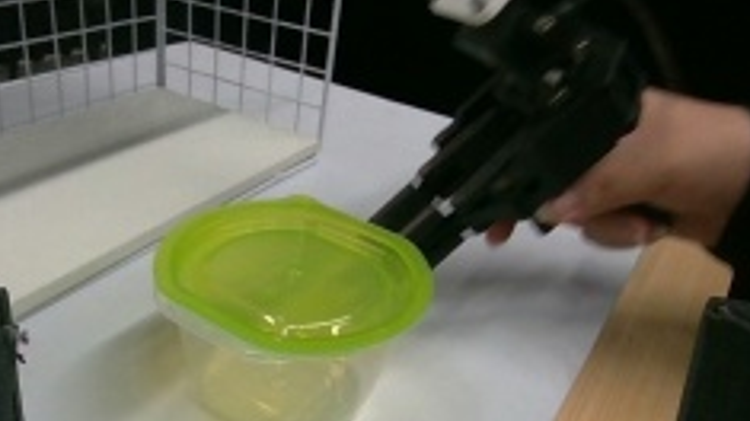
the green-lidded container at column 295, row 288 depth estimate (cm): 27.3
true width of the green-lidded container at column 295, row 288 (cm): 9.6
